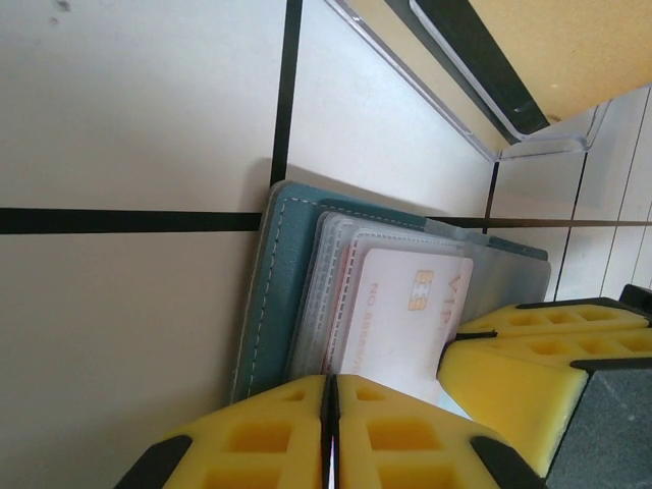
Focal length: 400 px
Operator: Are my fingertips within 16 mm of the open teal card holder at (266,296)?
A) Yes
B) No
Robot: B)
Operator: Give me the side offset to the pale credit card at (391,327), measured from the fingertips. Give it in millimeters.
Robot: 16 mm to the right
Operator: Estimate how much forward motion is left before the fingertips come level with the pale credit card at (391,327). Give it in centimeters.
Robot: 1.7 cm
